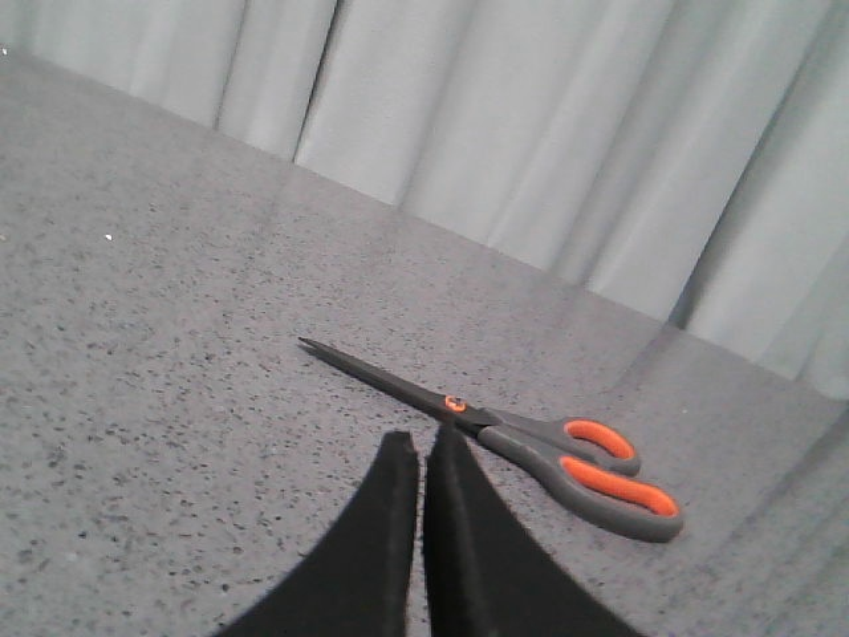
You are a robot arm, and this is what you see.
sideways offset of the scissors at column 531, row 445 from fingertips = Right: 5.2 centimeters.
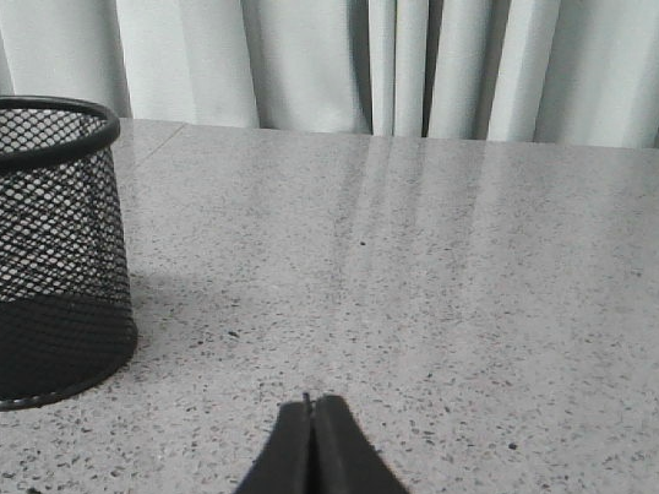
sideways offset of the bucket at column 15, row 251 from fingertips = Left: 9.9 centimeters.
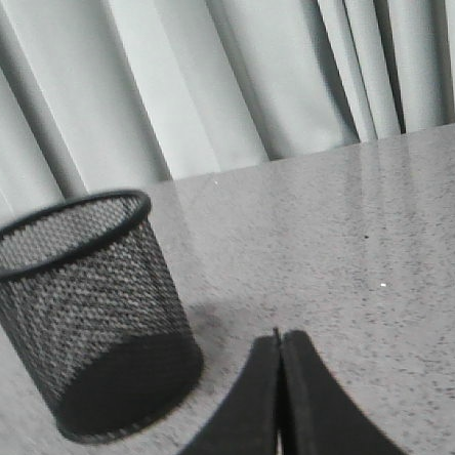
sideways offset of the bucket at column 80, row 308 from fingertips = Left: 8.7 centimeters.
